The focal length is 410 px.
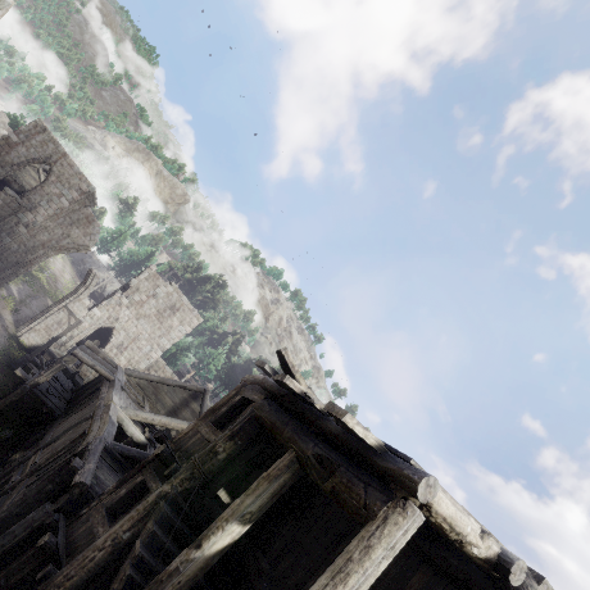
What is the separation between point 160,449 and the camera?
9.26 metres

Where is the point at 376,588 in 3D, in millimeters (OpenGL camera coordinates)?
(1250, -4552, -6475)

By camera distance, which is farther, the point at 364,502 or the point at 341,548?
the point at 341,548

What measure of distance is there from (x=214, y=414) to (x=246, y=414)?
2.00m

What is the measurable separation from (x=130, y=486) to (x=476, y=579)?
7180 mm

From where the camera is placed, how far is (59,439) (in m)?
15.5

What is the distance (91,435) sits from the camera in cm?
1308

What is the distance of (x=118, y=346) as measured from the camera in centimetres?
3172

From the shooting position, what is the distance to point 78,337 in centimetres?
3059

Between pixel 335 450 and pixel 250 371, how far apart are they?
217ft

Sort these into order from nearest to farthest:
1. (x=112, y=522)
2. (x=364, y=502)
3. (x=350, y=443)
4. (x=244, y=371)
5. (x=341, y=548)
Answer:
(x=364, y=502) < (x=350, y=443) < (x=341, y=548) < (x=112, y=522) < (x=244, y=371)

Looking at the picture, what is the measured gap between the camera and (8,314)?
29596mm

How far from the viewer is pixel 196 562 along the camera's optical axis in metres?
5.93

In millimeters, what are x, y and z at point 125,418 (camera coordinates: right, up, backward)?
(-6908, -4998, -16477)

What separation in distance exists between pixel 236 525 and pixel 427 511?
290 cm

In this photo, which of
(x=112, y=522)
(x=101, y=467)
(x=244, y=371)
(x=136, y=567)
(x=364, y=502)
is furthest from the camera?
(x=244, y=371)

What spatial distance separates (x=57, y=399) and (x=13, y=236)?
550 inches

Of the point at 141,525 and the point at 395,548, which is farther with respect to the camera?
the point at 141,525

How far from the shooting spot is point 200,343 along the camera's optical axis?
7648 cm

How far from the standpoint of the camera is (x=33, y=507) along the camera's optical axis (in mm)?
11180

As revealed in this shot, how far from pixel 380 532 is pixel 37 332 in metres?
31.6

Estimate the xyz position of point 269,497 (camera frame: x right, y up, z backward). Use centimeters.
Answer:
(-40, -314, -642)

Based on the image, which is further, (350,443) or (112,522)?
(112,522)
